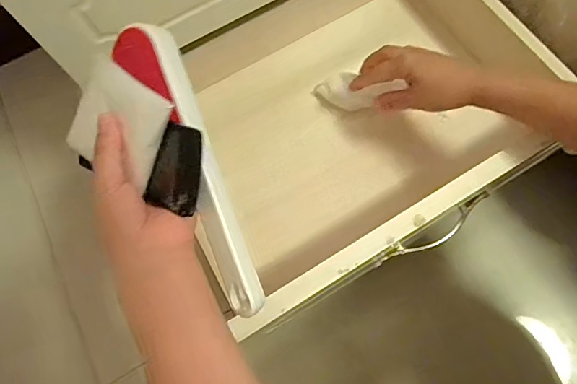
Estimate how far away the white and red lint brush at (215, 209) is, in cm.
37.7
